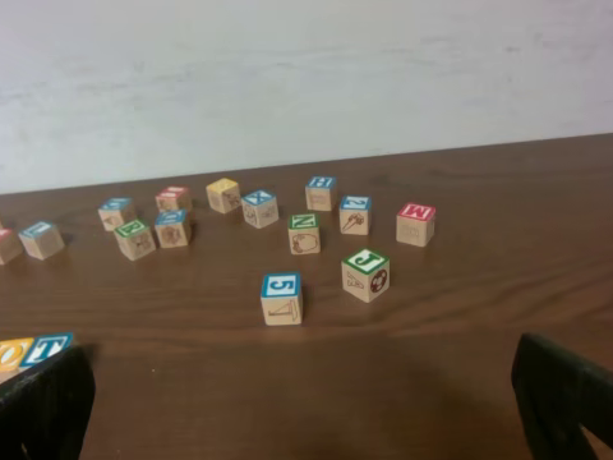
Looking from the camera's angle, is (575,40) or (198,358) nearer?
(198,358)

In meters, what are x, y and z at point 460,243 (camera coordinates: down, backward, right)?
(0.013, -0.410, 0.150)

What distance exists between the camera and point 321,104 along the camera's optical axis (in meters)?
0.575

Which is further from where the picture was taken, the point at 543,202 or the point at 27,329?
the point at 543,202

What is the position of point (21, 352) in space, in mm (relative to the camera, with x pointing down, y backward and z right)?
(90, -296, -210)

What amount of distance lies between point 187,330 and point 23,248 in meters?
0.277

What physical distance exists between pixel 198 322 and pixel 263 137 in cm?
32.8

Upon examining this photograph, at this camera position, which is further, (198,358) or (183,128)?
(183,128)

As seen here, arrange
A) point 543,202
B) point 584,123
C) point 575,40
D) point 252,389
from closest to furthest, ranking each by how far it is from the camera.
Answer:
point 252,389, point 543,202, point 575,40, point 584,123

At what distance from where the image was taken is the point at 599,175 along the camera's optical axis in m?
0.500

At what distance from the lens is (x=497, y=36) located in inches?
21.12

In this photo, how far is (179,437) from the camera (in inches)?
10.28

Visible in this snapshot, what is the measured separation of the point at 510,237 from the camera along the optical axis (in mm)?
411

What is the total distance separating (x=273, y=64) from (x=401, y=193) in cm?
23.9

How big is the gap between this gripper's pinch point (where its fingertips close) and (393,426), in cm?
19.1

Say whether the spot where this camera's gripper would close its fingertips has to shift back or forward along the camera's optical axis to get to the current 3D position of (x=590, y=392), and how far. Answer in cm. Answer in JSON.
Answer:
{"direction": "back", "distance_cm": 2.3}

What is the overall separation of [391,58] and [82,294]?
464 millimetres

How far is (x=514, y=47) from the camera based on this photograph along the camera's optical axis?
1.786 ft

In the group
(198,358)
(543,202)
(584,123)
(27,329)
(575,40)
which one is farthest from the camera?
(584,123)

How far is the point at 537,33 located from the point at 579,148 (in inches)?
6.41

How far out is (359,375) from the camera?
29.0cm

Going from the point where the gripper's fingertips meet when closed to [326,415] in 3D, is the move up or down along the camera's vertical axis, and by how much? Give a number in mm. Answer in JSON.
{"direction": "down", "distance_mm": 84}

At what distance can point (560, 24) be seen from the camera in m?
0.532

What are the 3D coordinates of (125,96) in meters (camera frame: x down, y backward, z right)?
(-0.184, -0.562, -0.250)

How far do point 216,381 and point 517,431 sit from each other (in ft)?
0.642

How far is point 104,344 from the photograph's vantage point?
1.110 feet

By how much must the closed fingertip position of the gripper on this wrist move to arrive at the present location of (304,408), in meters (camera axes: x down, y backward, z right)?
(0.083, -0.177, 0.002)
